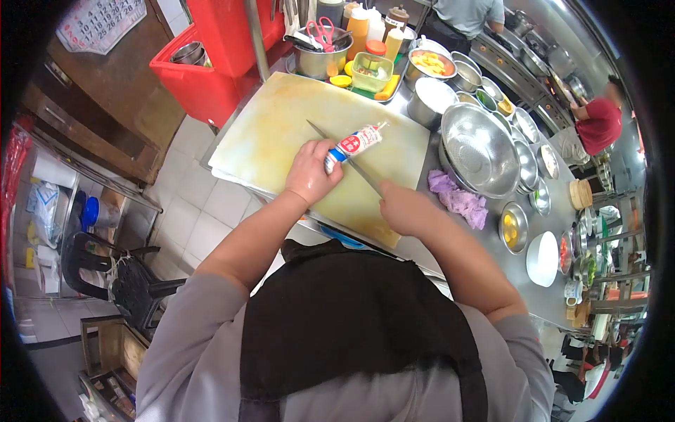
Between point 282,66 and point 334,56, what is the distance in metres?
0.172

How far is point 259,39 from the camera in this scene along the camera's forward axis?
38.2 centimetres

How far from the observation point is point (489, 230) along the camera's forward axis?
1.724 feet

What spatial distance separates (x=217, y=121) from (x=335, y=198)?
0.761m

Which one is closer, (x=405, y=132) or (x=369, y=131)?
(x=369, y=131)

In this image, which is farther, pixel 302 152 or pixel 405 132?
pixel 405 132

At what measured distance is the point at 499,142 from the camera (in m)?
0.448

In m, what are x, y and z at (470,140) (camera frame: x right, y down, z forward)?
(0.388, -0.208, 0.478)

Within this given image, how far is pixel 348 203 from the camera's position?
46.2 cm

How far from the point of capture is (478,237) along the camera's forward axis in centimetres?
52.6

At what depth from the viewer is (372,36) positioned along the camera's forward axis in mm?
489

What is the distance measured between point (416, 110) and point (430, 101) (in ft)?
0.183

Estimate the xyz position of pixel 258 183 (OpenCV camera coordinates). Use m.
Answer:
(-0.165, -0.076, 0.477)

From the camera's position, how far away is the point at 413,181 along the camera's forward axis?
486mm

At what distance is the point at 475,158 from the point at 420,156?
171 millimetres

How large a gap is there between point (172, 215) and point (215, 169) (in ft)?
3.637

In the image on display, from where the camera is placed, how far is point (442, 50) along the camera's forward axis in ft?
1.747

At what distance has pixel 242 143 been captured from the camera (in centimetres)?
47.1

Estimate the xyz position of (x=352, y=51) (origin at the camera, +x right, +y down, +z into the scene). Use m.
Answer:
(0.069, -0.503, 0.516)

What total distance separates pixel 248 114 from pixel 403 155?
40.7 cm
